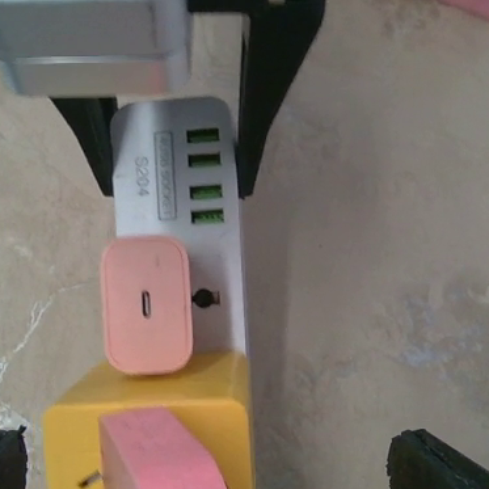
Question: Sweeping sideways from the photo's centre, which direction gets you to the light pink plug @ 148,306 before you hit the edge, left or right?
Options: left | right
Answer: left

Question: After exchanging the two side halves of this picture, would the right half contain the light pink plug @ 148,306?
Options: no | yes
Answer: yes

